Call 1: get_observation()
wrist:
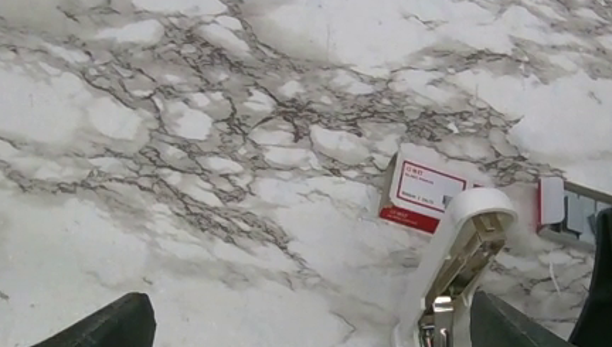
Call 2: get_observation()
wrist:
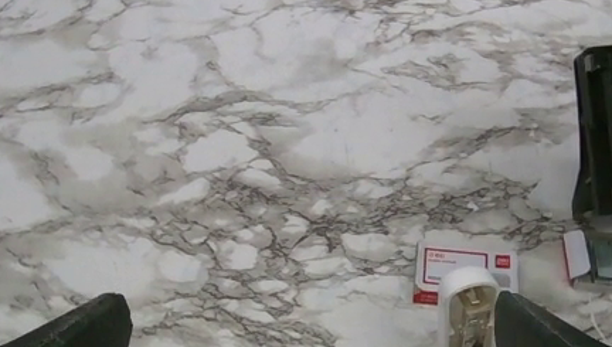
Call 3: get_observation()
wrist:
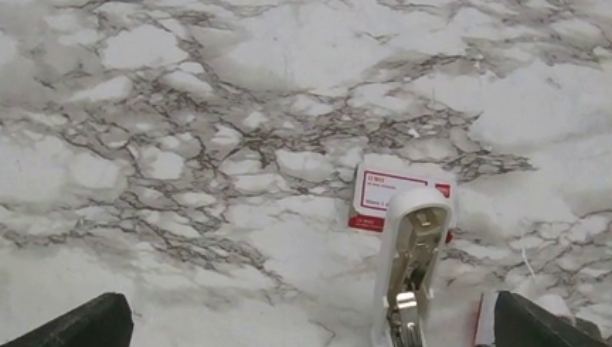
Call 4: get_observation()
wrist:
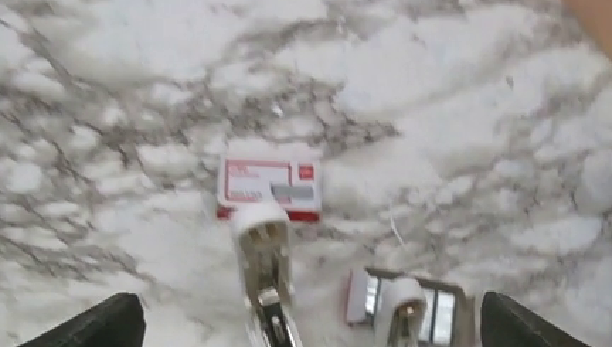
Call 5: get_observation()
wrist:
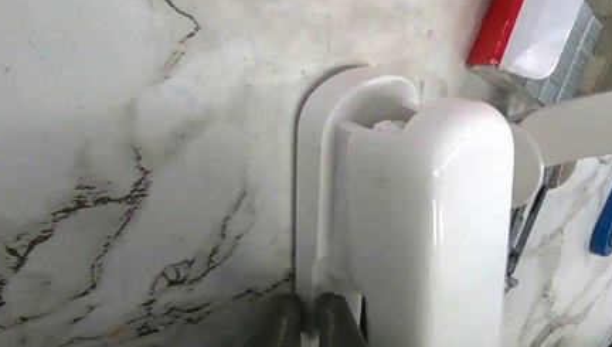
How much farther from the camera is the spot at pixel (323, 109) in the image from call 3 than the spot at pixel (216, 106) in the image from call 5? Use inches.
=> 12.9in.
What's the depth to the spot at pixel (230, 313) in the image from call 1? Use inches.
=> 13.0in.
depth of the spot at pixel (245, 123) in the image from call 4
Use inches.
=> 17.2in.
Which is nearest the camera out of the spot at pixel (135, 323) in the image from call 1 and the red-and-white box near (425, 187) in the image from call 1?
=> The spot at pixel (135, 323) in the image from call 1.
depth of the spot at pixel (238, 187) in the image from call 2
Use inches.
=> 18.6in.
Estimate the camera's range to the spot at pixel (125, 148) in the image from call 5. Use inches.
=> 4.1in.
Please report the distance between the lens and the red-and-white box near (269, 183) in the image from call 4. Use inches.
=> 15.9in.
